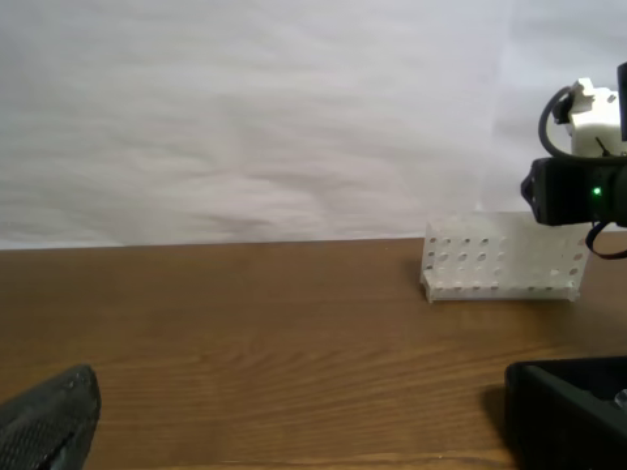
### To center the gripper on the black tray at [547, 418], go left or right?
right

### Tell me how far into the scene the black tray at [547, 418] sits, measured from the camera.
8 cm

